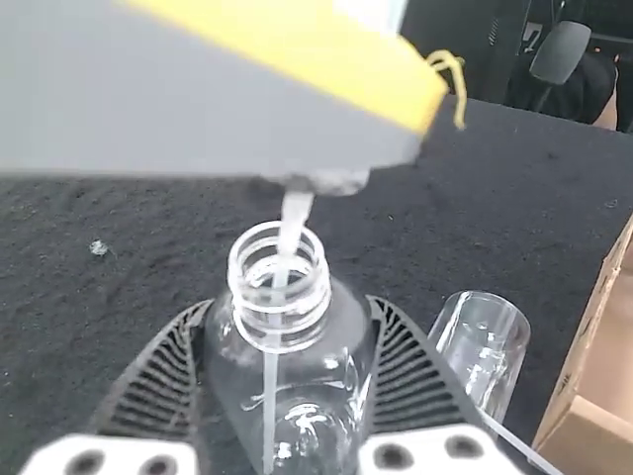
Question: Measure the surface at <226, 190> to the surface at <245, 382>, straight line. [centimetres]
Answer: 22.8cm

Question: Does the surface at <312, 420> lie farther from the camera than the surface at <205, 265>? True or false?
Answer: False

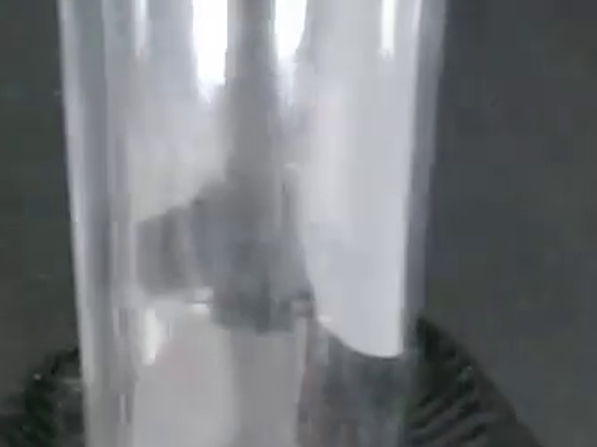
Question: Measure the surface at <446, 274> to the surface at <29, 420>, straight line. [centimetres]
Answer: 7.5cm

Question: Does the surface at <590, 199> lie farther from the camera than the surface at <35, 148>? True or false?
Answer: True

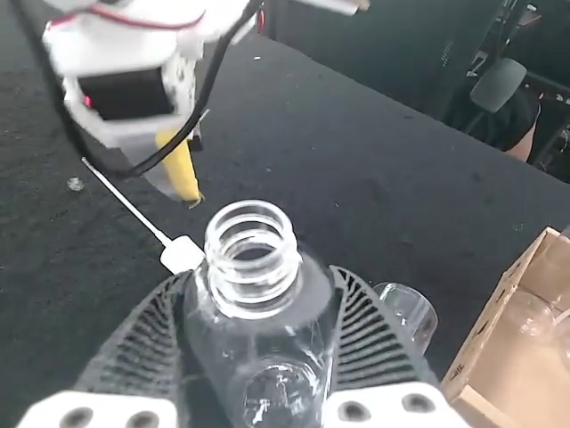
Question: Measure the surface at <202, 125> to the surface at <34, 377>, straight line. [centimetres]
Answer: 21.6cm

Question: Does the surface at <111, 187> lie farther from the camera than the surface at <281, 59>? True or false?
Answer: False

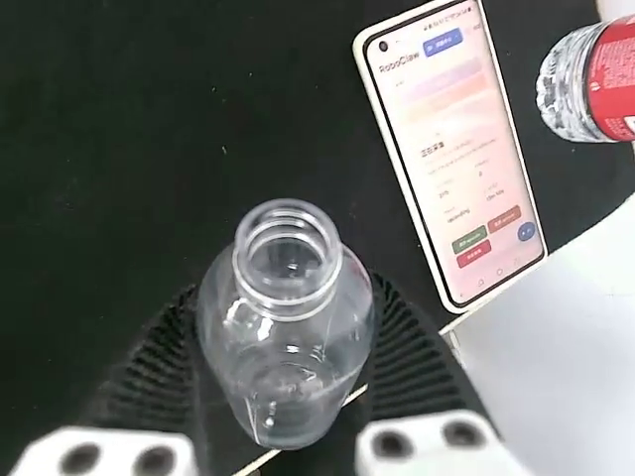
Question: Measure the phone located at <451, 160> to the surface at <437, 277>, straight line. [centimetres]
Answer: 6.4cm

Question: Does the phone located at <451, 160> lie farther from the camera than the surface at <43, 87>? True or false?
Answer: True

